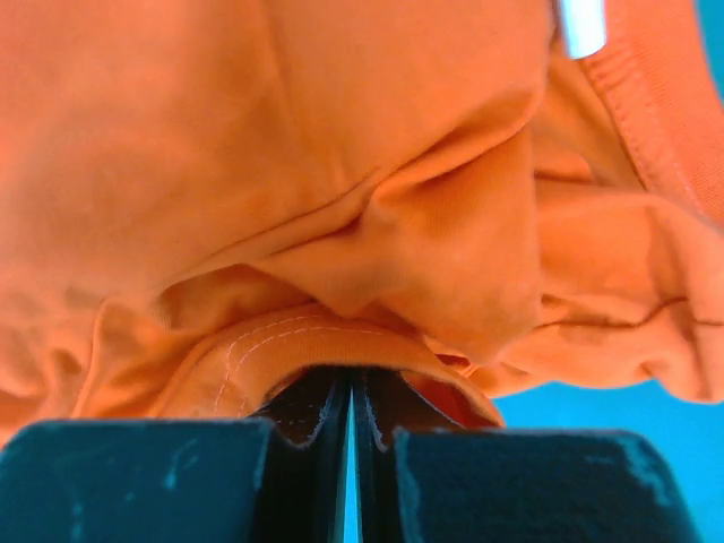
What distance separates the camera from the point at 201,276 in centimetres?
12.9

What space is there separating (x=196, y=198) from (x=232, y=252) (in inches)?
0.66

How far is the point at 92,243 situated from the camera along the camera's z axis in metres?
0.118

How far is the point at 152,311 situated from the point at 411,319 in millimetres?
75

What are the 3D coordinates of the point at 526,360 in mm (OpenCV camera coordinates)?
(56, 29, 149)

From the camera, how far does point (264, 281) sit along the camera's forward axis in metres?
0.129

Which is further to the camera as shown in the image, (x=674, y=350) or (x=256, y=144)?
(x=674, y=350)

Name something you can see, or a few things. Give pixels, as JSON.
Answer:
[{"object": "stitched hem", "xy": [308, 336]}]

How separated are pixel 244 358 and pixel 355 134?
0.208 feet

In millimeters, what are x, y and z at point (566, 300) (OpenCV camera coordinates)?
(64, 8, 139)

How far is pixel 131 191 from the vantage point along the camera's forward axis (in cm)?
11.4

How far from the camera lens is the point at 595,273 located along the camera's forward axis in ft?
0.449

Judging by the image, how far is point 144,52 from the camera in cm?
10.5

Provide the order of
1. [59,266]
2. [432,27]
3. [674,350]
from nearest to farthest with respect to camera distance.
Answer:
[432,27], [59,266], [674,350]

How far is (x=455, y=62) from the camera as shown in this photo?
101mm

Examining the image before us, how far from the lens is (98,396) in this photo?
0.454ft

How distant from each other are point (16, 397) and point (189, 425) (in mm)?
153

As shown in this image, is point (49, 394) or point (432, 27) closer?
point (432, 27)
